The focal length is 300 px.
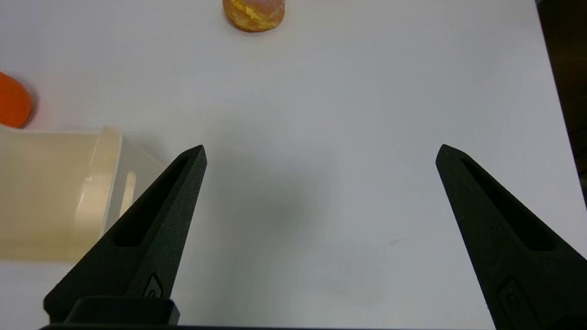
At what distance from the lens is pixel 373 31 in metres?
0.392

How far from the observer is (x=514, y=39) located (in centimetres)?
38.4

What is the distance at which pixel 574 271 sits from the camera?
6.5cm

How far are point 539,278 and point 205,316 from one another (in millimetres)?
293

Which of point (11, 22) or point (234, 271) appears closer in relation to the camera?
point (234, 271)

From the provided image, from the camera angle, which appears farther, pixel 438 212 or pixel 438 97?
pixel 438 97

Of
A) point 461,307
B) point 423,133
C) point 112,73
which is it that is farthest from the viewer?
point 112,73

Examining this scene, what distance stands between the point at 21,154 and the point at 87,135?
0.073 m

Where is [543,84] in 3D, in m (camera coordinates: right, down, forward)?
(0.302, -0.097, 0.362)

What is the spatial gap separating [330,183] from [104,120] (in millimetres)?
277

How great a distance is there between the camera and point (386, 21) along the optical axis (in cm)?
39.7

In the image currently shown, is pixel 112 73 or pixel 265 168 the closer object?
pixel 265 168

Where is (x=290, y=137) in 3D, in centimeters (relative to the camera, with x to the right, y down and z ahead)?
(-0.3, -3.2, 34.8)

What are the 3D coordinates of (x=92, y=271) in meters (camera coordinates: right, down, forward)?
(-0.044, 0.023, 0.065)

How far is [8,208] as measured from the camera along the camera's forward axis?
0.250 metres

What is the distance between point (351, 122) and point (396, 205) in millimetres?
107

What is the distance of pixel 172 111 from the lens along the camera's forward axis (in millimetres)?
362

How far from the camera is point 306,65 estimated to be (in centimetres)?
37.7

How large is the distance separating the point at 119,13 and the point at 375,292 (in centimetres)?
46.7

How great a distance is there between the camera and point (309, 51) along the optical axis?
38.4cm

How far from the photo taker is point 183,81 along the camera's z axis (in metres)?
0.373

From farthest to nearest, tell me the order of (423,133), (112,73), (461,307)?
1. (112,73)
2. (423,133)
3. (461,307)

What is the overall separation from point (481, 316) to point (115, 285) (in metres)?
0.334
